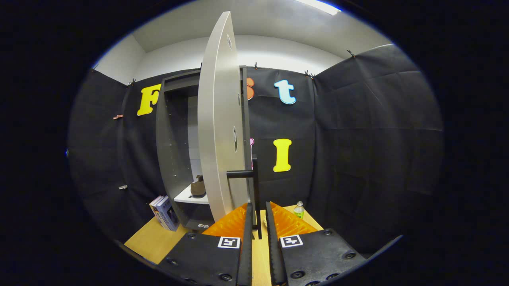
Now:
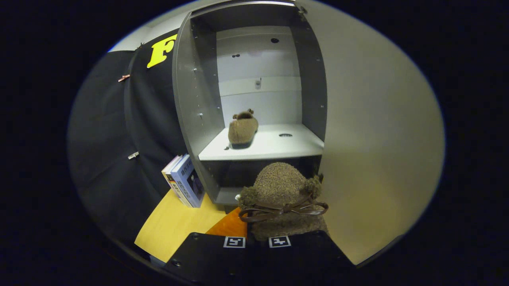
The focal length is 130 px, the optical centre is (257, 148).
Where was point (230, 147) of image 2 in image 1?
[192, 196]
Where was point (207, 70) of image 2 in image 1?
[178, 137]
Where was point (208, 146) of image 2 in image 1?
[181, 193]
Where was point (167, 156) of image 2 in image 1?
[151, 194]
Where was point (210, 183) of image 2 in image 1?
[181, 216]
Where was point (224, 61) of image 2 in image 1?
[192, 130]
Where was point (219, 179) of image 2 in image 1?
[188, 213]
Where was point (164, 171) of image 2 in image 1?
[150, 204]
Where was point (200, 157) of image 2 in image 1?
[175, 199]
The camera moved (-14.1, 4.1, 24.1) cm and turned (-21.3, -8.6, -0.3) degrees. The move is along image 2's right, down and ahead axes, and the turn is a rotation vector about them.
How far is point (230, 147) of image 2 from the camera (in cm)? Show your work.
In image 1: (192, 196)
Lens distortion: too large to triangulate
Depth ≈ 36.6 cm
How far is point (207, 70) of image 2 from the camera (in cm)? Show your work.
In image 1: (178, 137)
Lens distortion: too large to triangulate
Depth ≈ 37.7 cm
